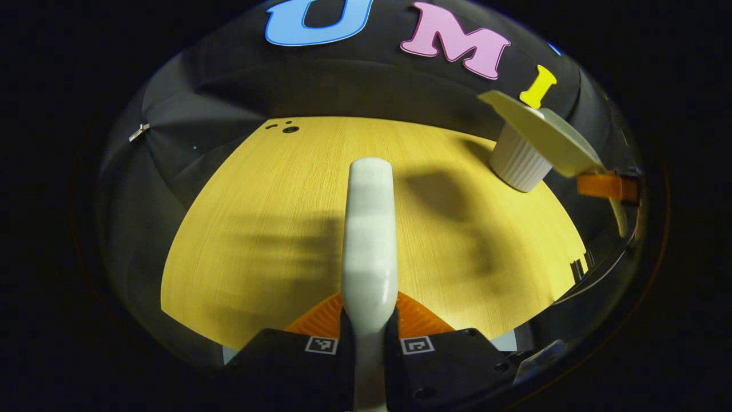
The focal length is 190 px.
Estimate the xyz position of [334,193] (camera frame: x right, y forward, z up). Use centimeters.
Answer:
(-5.4, 31.7, 3.3)

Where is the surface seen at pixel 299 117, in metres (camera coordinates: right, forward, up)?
(-0.245, 0.567, 0.390)

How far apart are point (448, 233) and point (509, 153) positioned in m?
0.335

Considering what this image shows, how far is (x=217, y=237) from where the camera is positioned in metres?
0.231

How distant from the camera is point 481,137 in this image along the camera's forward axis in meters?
0.606

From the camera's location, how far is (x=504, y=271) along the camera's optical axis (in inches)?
8.93

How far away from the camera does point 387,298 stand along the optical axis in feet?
0.326

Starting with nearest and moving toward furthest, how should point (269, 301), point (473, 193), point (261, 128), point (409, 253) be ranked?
point (269, 301), point (409, 253), point (473, 193), point (261, 128)

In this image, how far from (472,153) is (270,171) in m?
0.570

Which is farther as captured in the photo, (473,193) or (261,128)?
(261,128)

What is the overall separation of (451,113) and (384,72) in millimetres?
292

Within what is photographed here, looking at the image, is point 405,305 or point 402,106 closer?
point 405,305

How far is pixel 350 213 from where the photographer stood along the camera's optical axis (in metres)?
0.129

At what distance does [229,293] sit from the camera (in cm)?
17.6

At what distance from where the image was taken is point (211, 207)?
0.271 meters

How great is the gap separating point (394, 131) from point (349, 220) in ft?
1.622

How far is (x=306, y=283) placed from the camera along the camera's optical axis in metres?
0.207

